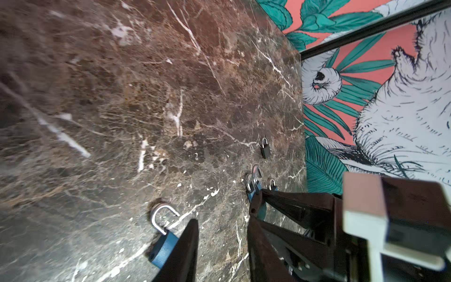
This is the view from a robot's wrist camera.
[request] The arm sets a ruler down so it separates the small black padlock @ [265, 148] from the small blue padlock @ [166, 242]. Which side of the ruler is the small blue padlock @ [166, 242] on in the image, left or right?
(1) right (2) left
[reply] (2)
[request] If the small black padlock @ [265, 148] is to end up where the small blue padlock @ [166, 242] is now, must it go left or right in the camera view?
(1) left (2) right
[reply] (1)
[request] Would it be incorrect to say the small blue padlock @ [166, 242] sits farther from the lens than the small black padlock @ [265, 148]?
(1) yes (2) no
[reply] (1)
